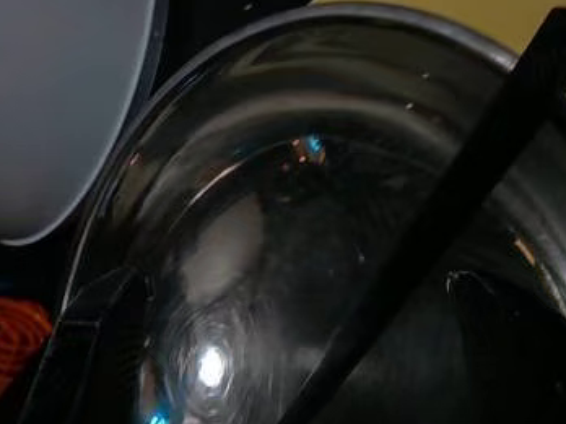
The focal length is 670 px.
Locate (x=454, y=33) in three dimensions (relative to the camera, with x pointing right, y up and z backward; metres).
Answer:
(0.031, 0.032, -0.121)

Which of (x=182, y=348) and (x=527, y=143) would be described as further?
(x=182, y=348)

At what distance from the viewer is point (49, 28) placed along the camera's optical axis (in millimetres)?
287

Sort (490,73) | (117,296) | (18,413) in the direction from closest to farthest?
(18,413) → (117,296) → (490,73)

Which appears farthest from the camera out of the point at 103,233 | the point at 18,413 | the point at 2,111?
the point at 2,111

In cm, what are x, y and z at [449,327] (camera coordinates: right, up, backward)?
(3.0, -2.1, -12.3)

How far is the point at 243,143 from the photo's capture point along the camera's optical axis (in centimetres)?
17.0

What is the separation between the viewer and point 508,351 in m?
0.09

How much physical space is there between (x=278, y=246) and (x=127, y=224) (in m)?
0.05

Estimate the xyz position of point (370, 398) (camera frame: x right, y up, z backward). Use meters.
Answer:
(0.018, -0.039, -0.138)

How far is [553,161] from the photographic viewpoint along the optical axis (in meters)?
0.11

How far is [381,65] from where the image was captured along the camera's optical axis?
141mm

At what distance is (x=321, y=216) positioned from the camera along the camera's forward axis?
154mm

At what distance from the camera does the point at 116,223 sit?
0.620ft

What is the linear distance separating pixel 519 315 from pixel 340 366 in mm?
56

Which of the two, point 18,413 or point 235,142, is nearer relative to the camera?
point 18,413

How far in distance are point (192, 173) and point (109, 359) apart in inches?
3.90

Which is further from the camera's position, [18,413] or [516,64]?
[516,64]

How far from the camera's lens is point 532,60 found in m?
0.10

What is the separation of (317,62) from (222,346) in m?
0.07

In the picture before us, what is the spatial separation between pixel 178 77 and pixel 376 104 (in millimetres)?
54

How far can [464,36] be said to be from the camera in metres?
0.12

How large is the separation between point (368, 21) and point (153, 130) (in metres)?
0.07
